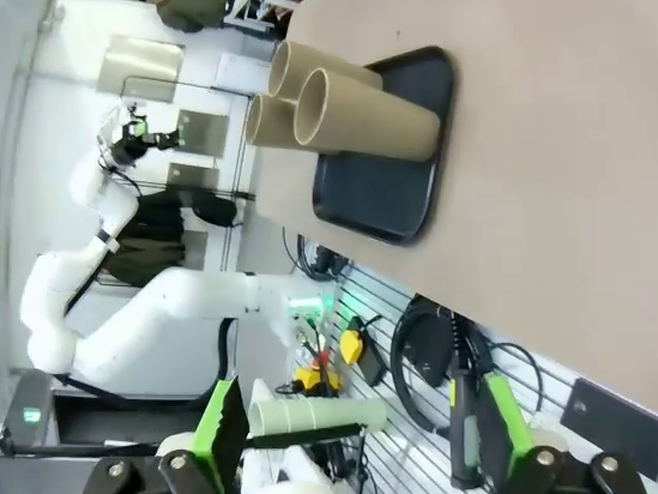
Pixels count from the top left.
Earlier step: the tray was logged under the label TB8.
Which one is more distant from the lens: the point at (118,185) or the cups @ (367,116)? -> point at (118,185)
Relative to the camera, is the point at (486,342) nearer than the point at (22,325)? -> Yes.
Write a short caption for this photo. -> Robot workspace with cups and tray
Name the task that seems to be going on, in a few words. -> Placing cups on a tray
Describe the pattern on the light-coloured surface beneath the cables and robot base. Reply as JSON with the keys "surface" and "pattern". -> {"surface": "light-coloured base under the cables", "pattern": "parallel dark lines"}
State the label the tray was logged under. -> The tray was logged under the label TB8.
